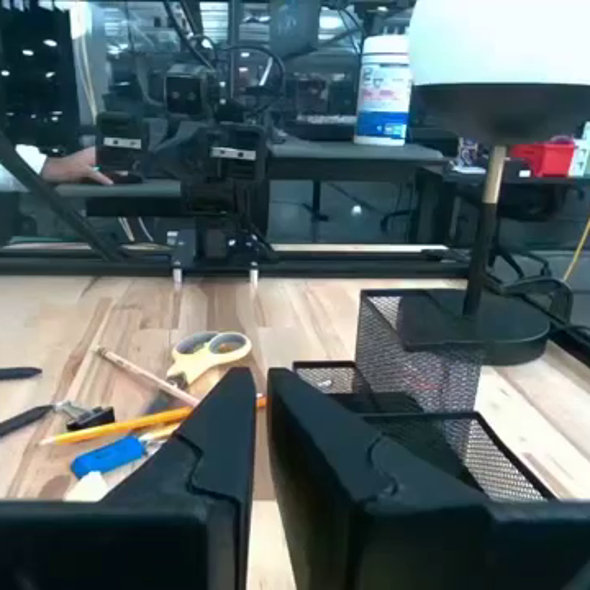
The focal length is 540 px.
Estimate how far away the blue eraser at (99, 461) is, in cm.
36.5
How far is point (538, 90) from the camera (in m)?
0.453
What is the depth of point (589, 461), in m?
0.370
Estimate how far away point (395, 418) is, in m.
0.344
